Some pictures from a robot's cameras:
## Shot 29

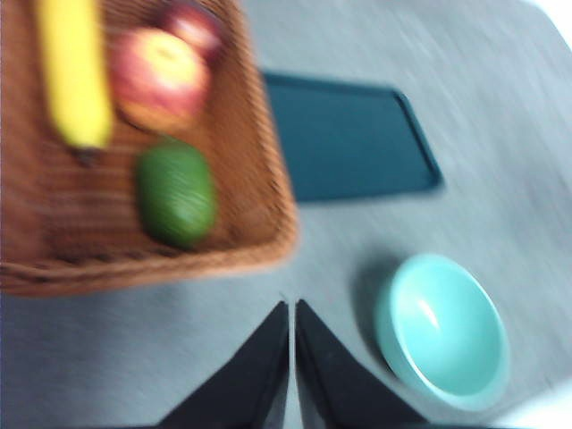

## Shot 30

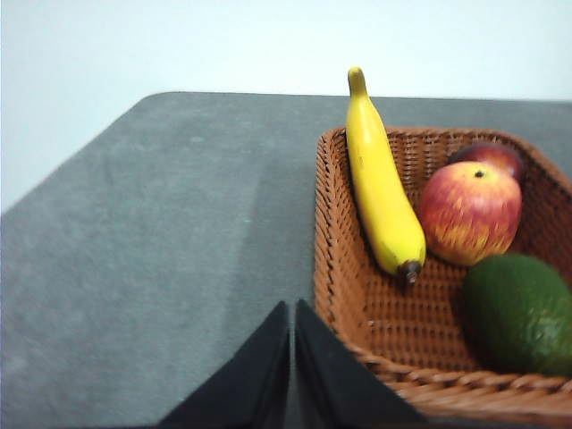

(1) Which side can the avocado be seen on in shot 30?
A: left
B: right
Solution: B
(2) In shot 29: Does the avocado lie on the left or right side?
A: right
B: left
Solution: B
